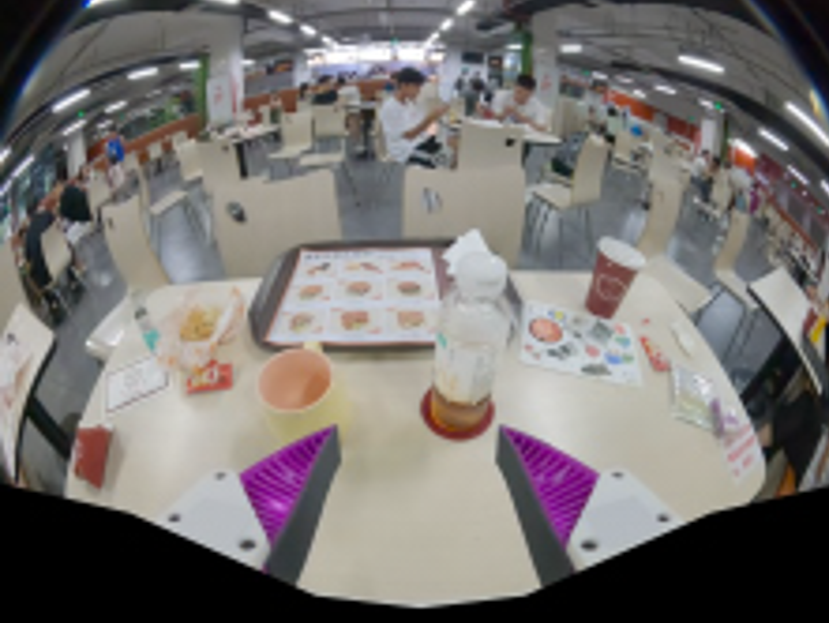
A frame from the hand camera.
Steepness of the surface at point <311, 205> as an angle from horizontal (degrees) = 76
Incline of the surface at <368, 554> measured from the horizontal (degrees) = 0
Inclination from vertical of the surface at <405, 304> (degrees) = 89
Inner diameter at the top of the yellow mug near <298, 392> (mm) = 83
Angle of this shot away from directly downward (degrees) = 49
